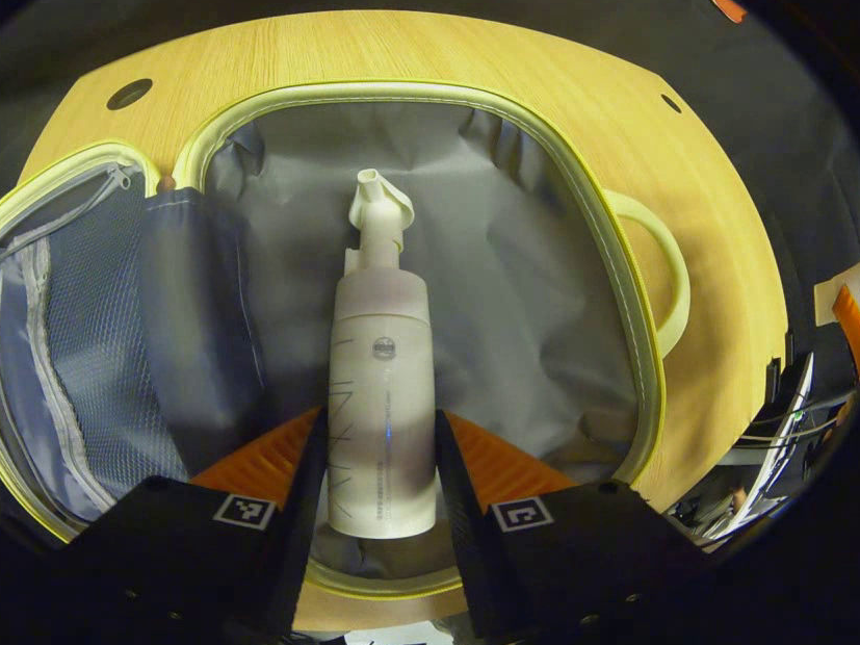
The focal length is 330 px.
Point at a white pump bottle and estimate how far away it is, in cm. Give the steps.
Location: (381, 354)
Edge pixels: (331, 353), (432, 353)
Span in the image = 432 - 331 = 101 px
Actual span ≈ 4.5 cm
Distance = focal length × actual span / span in the image = 330 × 4.5 / 101 = 14.7 cm
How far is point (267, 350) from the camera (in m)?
0.179
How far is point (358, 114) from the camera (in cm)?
17.1
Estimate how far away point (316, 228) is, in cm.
20.0
